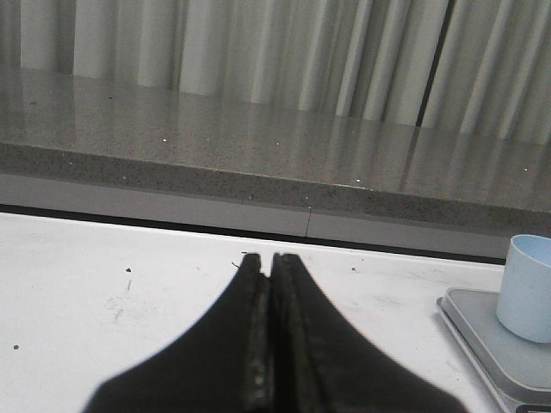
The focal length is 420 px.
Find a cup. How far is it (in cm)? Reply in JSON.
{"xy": [525, 294], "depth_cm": 38.9}
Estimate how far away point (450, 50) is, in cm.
114.3
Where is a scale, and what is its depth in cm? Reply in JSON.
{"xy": [513, 365], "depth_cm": 36.9}
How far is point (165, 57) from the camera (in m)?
1.078
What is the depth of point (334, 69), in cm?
114.3
